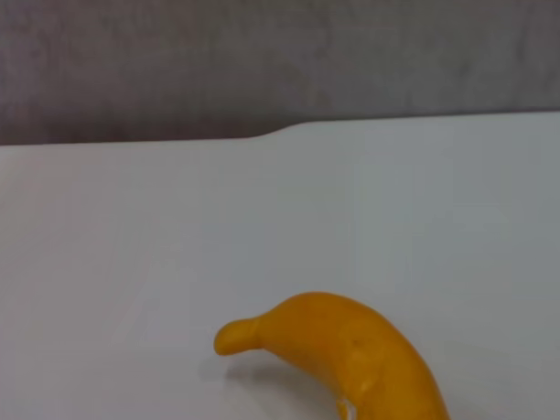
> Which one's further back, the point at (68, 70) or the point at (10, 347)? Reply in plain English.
The point at (68, 70).
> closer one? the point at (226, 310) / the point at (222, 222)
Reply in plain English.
It looks like the point at (226, 310) is nearer.
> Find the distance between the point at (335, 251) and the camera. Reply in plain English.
About 36.0 centimeters from the camera.
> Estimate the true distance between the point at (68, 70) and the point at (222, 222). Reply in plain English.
I get 22.6 centimeters.
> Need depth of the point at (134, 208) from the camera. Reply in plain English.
Estimated at 42.3 centimeters.
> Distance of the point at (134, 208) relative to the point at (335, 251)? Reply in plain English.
roughly 16.2 centimeters
